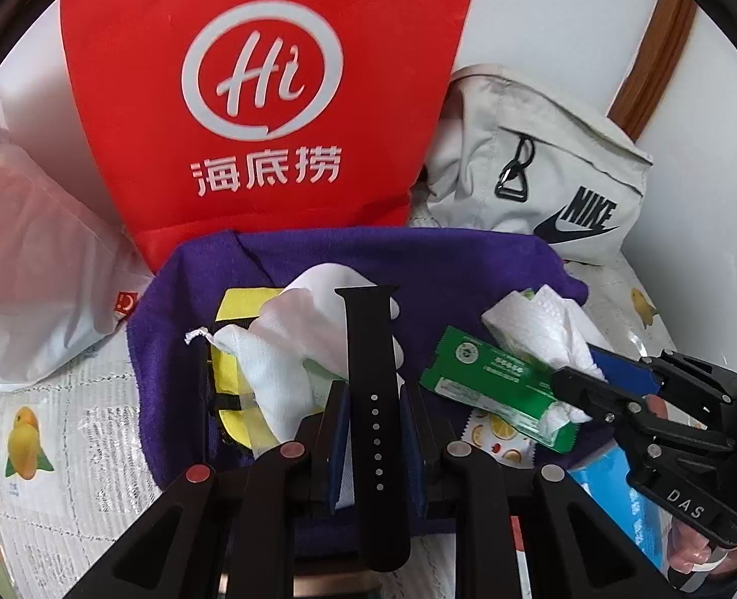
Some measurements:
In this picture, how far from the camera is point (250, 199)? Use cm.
It's roughly 19.3 cm from the lens.

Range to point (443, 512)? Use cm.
It's roughly 6.4 cm from the lens.

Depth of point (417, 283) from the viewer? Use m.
0.253 m or so.

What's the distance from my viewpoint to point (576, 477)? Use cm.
14.0 cm, roughly.

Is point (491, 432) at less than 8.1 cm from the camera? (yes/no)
no

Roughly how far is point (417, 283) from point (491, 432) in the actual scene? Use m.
About 0.131 m.

